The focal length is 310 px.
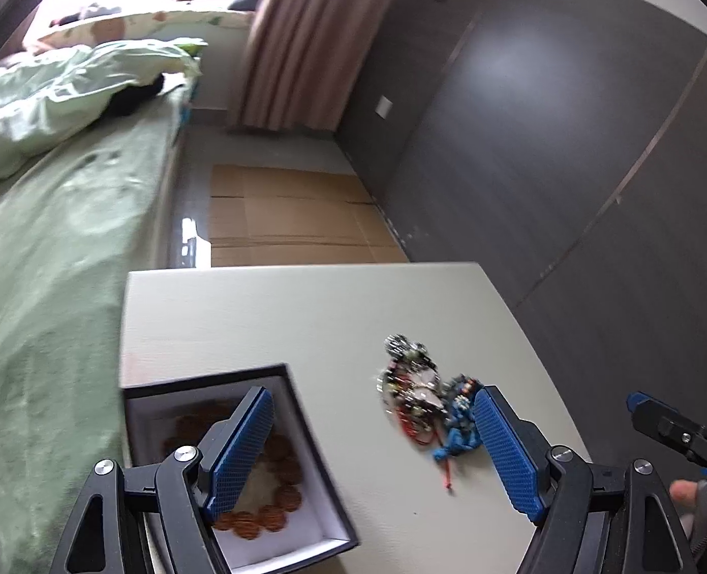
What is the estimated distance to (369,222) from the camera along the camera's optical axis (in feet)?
3.97

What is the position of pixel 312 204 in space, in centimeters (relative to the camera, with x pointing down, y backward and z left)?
(-31.5, -116.9, 15.7)

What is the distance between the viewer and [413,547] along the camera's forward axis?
164mm

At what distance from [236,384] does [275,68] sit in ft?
4.86

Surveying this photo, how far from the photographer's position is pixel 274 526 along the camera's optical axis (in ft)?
0.48

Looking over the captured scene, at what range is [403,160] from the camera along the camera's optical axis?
1124mm

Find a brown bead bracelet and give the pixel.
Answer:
(278, 506)

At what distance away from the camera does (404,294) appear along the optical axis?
0.34m

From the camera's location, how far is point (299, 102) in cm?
136.6

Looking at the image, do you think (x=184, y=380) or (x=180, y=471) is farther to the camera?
(x=184, y=380)

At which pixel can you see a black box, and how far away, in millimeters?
(319, 460), 148 millimeters

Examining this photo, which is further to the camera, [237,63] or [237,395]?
[237,63]

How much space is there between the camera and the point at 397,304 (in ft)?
1.07

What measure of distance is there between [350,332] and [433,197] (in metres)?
0.84

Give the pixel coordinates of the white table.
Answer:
[268, 318]

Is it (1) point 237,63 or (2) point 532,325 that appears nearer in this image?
(2) point 532,325

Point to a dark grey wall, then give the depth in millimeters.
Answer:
(598,155), 489 millimeters

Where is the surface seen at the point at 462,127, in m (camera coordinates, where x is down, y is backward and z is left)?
(-0.507, -0.853, -0.333)

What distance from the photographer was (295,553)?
0.427 feet

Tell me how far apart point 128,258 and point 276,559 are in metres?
0.30

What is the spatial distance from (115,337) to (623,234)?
0.81 metres
